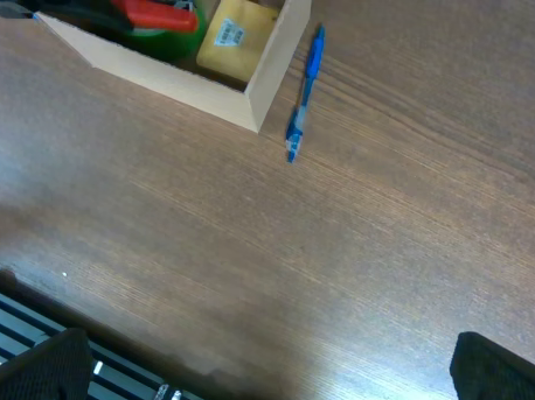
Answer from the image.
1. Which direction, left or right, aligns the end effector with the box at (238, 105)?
left
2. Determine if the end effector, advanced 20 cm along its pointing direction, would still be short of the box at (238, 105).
Yes.
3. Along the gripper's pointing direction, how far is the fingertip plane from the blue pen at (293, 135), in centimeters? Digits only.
30
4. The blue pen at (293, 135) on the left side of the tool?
No.
